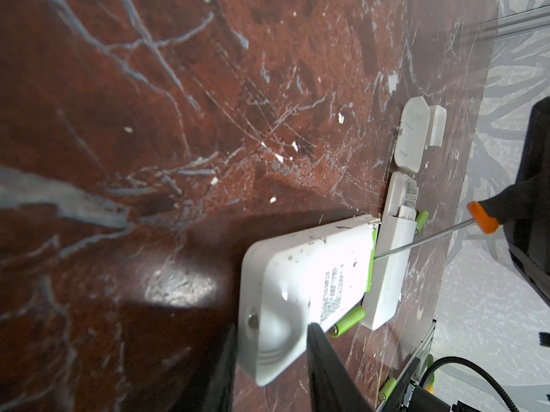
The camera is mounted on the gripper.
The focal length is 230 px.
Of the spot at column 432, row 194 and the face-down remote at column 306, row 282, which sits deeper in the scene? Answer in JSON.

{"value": "spot at column 432, row 194"}

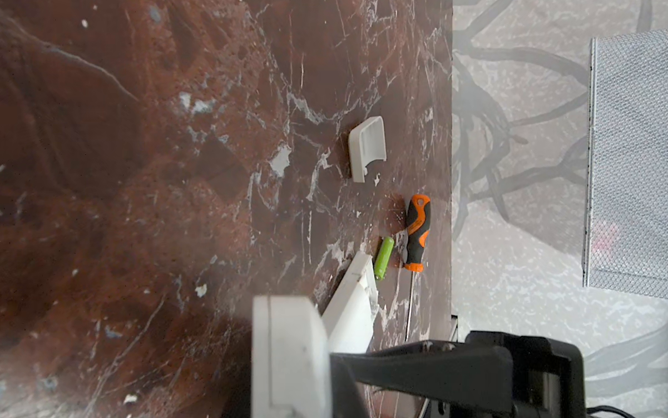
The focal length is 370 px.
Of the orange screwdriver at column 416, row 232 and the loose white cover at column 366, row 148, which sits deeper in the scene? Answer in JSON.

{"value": "orange screwdriver"}

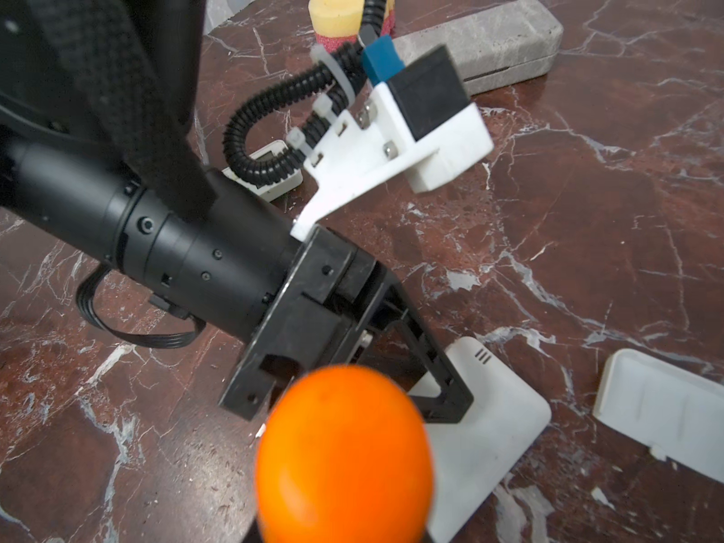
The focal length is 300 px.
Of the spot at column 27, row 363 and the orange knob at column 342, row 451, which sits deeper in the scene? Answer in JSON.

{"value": "spot at column 27, row 363"}

